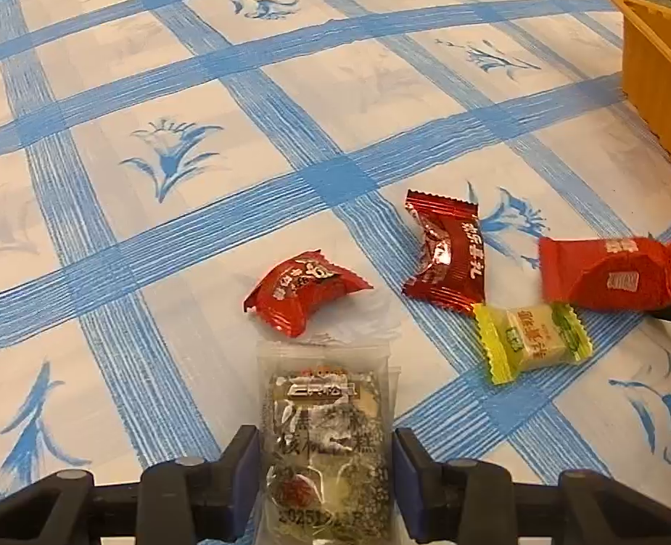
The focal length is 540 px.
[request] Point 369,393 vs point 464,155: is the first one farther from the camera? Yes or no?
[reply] no
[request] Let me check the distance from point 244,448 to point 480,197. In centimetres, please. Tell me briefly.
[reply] The direct distance between point 244,448 and point 480,197 works out to 17.8 centimeters.
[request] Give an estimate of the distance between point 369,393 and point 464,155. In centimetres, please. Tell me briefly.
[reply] The direct distance between point 369,393 and point 464,155 works out to 16.1 centimeters.
